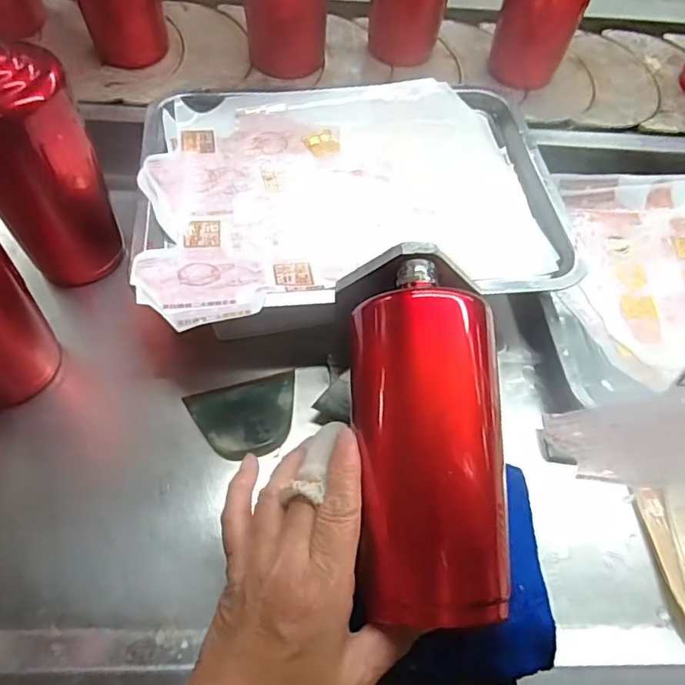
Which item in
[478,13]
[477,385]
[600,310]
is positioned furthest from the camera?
[478,13]

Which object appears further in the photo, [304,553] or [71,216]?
[71,216]

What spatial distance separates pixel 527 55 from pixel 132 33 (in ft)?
1.351

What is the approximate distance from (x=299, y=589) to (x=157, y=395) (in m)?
0.215

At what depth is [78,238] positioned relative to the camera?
17.36 inches

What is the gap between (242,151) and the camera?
0.498m

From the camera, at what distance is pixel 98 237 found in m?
0.450

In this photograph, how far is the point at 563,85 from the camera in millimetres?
632

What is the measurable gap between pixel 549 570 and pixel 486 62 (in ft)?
1.774

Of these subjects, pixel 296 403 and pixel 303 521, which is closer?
pixel 303 521

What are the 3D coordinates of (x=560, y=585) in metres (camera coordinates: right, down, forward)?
(0.144, 0.160, 0.365)

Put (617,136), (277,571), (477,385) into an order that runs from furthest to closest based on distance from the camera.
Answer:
(617,136) → (477,385) → (277,571)

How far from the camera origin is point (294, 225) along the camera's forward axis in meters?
0.457

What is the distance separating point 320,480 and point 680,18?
0.755 m

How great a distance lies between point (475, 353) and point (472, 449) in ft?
0.175

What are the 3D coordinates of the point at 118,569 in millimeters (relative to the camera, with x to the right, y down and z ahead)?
(-142, 144, 350)

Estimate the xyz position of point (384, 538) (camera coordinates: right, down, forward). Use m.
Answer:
(0.021, 0.098, 0.276)

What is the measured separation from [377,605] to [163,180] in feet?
1.179

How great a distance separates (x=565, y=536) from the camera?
382 millimetres

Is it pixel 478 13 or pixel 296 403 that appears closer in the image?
pixel 296 403

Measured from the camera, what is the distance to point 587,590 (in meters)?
0.362

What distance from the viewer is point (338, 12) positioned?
659 mm

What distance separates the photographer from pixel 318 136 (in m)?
0.514
